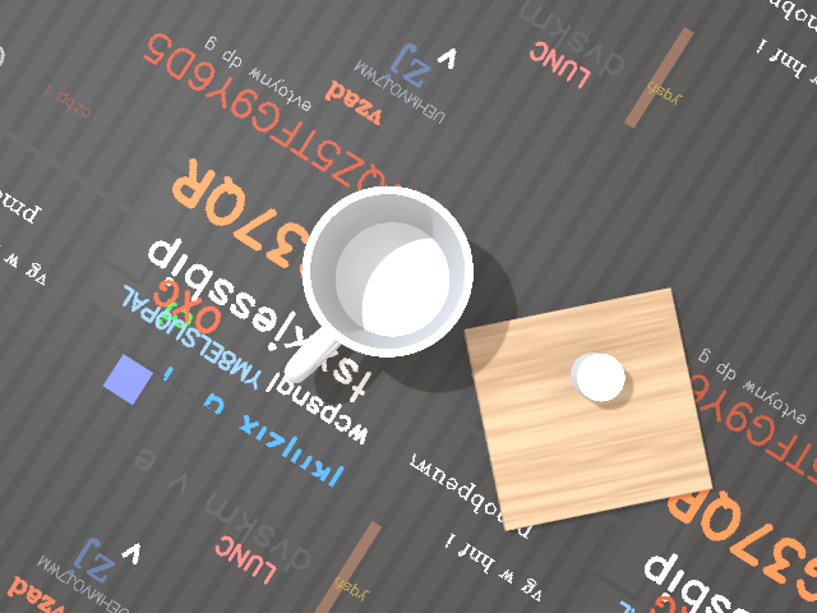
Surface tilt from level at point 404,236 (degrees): 0
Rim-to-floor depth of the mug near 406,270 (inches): 2.5
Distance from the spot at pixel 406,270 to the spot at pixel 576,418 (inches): 4.4
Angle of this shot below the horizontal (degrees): 88
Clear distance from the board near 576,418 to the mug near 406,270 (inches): 0.4
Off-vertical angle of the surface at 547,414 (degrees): 90
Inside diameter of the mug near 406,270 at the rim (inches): 2.6
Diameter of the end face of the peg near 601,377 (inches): 0.9
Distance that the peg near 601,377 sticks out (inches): 0.8
